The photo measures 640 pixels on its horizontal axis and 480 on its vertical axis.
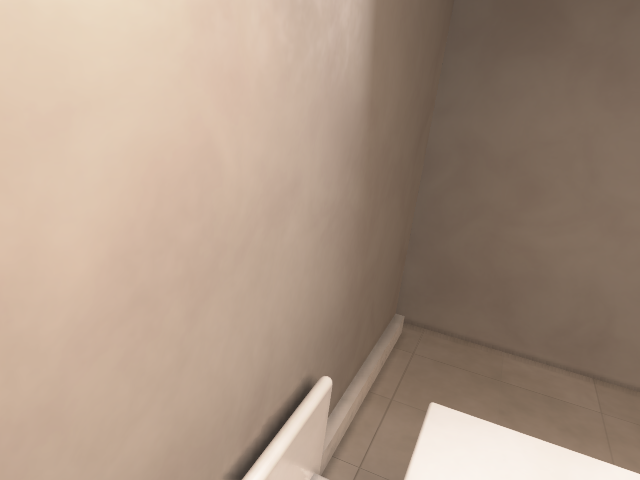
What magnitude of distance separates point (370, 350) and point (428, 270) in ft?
2.468

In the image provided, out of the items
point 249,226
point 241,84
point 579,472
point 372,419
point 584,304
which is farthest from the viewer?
point 584,304

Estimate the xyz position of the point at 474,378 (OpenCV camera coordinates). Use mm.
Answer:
(858, 769, 2614)

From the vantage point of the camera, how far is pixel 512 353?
291.1 centimetres

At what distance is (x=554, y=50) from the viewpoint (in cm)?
242.8

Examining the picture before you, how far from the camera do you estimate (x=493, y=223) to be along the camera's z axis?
2.762 meters

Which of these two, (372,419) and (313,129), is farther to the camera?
(372,419)

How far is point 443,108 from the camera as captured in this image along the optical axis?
8.896 feet

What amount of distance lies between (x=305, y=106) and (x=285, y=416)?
3.101ft

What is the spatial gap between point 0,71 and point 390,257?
2099 millimetres

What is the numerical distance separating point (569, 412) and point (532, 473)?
140.0cm

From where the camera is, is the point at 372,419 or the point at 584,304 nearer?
the point at 372,419

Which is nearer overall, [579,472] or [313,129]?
[313,129]

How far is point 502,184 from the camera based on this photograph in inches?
105.87

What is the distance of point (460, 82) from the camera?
264.2cm

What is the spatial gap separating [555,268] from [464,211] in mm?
599

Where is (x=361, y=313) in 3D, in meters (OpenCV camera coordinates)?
(0.186, 0.330, 2.113)

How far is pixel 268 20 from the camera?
86.8 cm

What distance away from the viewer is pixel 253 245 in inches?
40.02

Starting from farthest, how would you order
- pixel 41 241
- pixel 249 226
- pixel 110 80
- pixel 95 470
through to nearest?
1. pixel 249 226
2. pixel 95 470
3. pixel 110 80
4. pixel 41 241

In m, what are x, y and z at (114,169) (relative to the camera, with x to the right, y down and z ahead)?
(-0.268, -0.092, 0.614)

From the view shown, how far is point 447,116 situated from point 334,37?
1.721 meters

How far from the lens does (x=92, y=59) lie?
54.6cm
